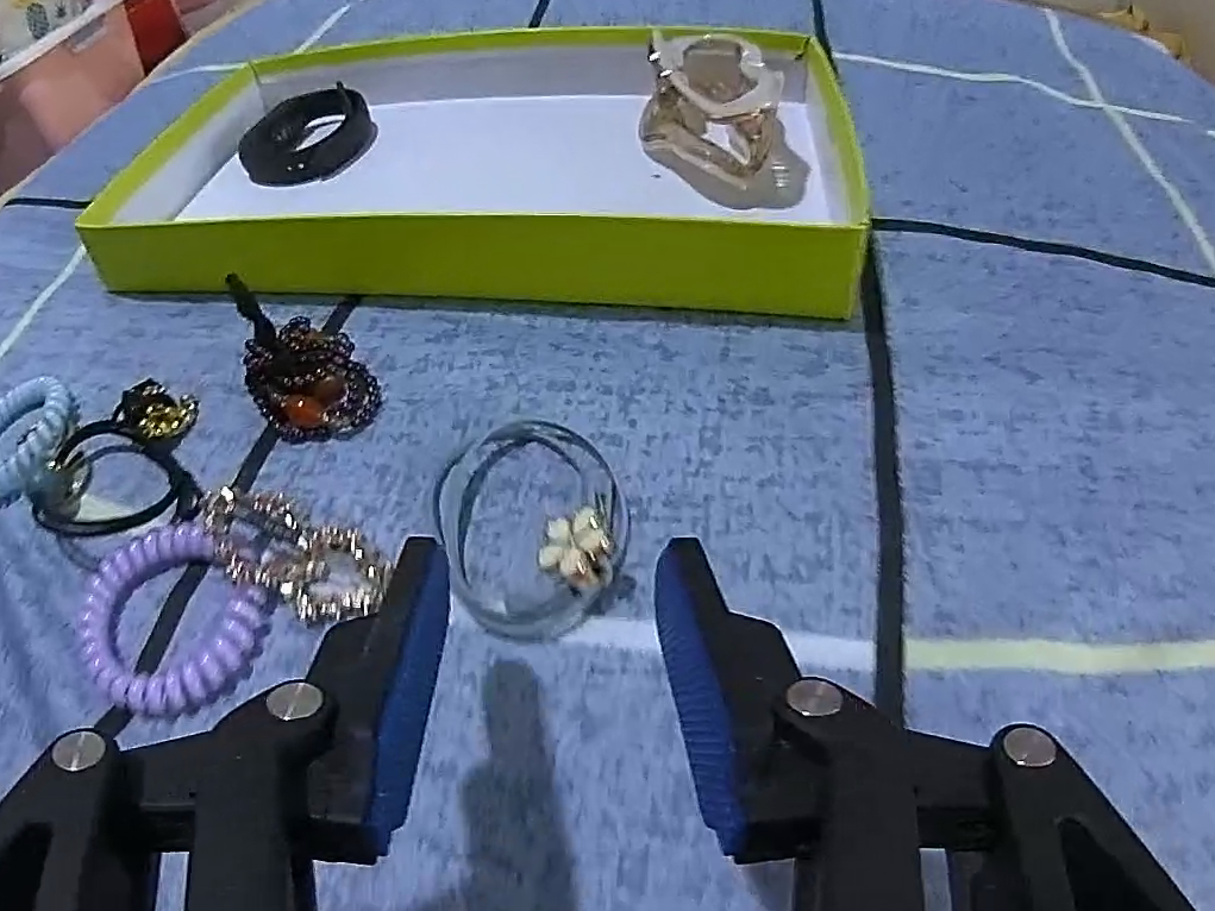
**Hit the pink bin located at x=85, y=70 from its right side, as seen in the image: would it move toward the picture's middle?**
no

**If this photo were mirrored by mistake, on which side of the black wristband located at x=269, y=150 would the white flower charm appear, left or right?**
left

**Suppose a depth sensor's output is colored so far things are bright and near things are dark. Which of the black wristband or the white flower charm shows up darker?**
the white flower charm

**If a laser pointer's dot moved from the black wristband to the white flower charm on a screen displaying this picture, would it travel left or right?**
right

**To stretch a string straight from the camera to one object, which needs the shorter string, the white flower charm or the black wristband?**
the white flower charm

